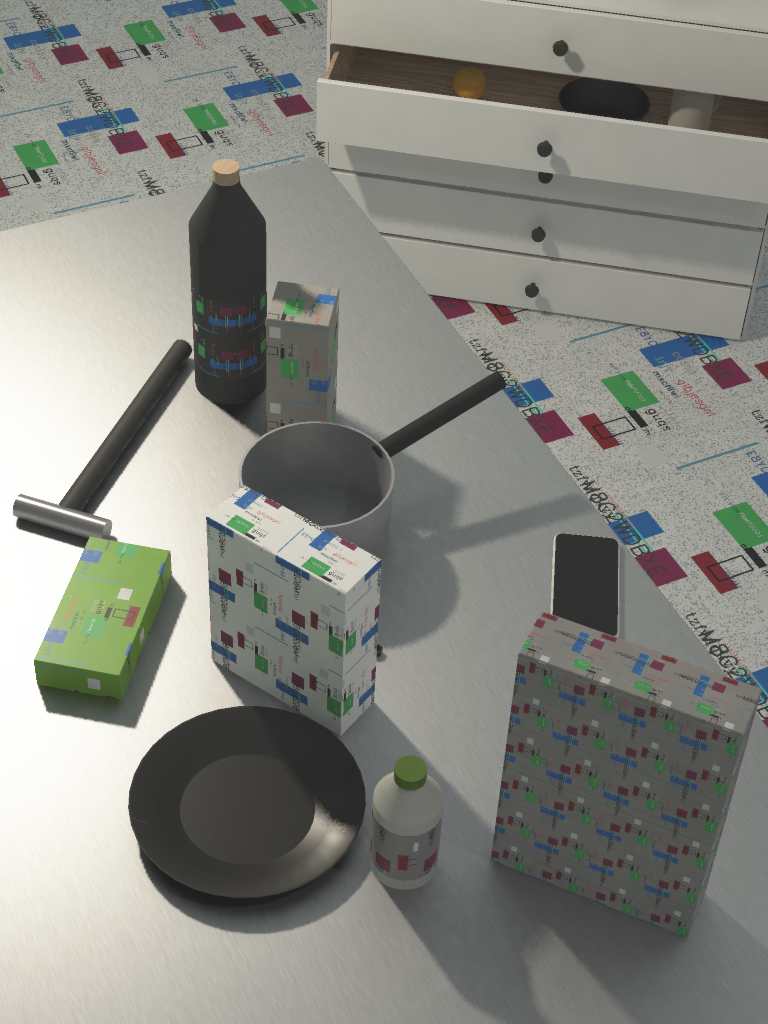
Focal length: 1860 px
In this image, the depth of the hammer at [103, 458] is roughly 2.13 meters.
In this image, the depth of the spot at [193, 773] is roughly 1.84 meters.
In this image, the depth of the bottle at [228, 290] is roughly 2.12 meters.
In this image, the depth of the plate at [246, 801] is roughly 1.82 meters.
